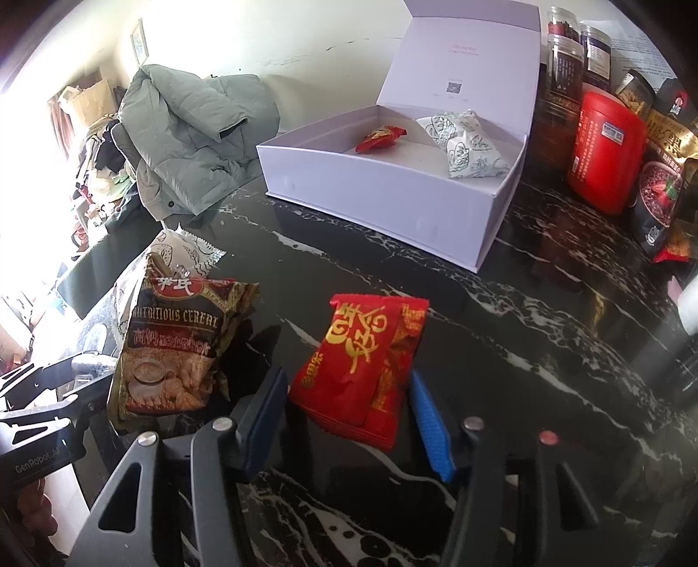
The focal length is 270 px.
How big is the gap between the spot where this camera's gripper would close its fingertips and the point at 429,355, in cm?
4.4

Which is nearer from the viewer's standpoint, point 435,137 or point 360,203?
point 360,203

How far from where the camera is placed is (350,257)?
188 millimetres

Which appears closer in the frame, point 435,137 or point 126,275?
point 126,275

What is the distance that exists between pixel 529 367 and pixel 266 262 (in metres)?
0.192

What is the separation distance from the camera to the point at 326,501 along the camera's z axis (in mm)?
94

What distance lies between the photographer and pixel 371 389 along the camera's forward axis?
10.8 cm

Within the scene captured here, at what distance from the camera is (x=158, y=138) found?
18.14 inches

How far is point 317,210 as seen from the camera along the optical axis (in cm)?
23.4

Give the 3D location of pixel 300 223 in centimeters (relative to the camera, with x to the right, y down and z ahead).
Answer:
(-4.0, -6.8, 22.4)

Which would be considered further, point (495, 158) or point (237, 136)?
point (237, 136)

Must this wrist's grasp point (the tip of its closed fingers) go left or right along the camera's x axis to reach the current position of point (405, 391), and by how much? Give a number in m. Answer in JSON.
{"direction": "right", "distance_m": 0.025}

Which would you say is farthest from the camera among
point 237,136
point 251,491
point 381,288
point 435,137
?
point 237,136

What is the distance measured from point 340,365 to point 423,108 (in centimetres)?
35.7

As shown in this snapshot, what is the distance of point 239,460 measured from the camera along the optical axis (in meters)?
0.061

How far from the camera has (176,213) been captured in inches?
24.56

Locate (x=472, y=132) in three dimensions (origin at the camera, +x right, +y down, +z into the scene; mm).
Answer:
(133, -179, 219)

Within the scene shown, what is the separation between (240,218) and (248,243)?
50 millimetres

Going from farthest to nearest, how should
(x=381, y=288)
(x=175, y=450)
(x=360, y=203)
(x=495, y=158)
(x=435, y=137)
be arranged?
(x=435, y=137)
(x=495, y=158)
(x=360, y=203)
(x=381, y=288)
(x=175, y=450)

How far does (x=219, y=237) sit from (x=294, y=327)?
0.138 meters

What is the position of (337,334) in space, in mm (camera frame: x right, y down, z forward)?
(-4, 15, 122)

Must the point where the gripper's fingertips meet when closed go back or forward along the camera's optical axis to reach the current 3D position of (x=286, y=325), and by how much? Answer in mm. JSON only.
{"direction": "forward", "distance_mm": 28}

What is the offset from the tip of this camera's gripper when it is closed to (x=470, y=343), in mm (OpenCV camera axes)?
(68, -13, 7)

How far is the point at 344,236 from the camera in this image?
20.5 cm

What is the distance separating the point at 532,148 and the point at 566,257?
224 mm

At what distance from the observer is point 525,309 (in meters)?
0.145

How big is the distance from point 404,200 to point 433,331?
3.46 inches
